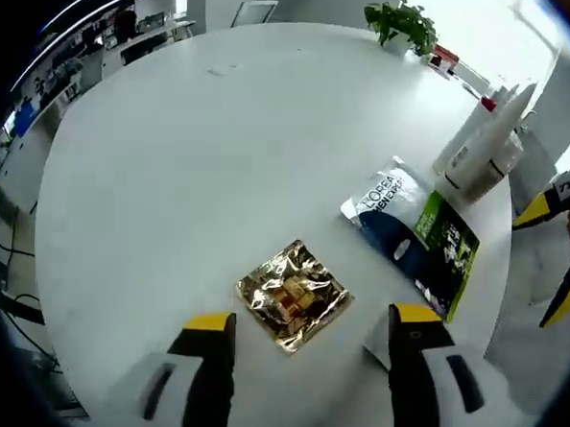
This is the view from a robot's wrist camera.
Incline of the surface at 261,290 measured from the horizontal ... 0 deg
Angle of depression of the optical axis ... 61 deg
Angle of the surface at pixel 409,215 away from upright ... 89 deg
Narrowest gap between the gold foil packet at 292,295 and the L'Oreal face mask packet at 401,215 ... 4.5 cm
